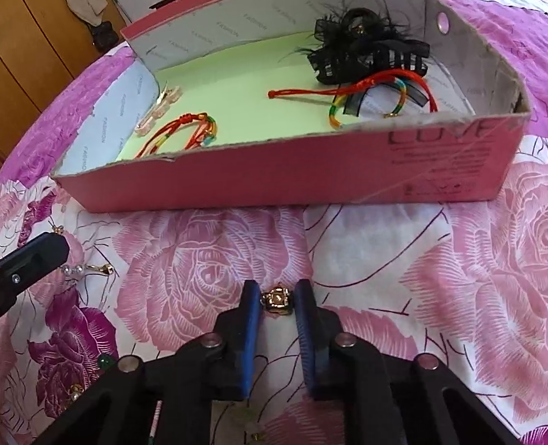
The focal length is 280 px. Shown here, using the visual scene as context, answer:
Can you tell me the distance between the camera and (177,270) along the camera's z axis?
129 millimetres

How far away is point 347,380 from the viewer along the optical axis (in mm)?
65

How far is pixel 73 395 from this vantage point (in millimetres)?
101

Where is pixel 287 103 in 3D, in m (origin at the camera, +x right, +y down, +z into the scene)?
(0.009, -0.080, 0.172)

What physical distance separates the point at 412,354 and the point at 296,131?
0.131 metres

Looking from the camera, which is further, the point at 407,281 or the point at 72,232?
the point at 72,232

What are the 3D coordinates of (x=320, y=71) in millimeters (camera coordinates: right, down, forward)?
(31, -101, 161)

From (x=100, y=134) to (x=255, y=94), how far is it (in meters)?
0.134

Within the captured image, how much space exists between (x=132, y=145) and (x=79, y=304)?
0.139 metres

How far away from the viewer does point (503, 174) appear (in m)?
0.086

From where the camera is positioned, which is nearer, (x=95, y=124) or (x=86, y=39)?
(x=95, y=124)

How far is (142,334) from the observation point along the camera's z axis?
113mm

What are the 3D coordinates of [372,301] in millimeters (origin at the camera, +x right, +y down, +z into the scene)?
(37, 30, 95)

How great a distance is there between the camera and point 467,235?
0.095 m

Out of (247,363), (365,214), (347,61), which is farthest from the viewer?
(347,61)

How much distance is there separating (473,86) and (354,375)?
169 millimetres

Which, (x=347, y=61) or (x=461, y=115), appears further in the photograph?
(x=347, y=61)

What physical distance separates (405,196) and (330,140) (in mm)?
47

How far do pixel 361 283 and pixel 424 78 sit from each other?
15.2 centimetres

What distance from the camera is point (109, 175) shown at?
12.2 cm

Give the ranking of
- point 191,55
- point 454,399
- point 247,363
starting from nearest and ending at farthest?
point 454,399
point 247,363
point 191,55

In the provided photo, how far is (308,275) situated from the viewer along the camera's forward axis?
0.111 metres

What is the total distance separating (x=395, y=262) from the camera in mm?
100
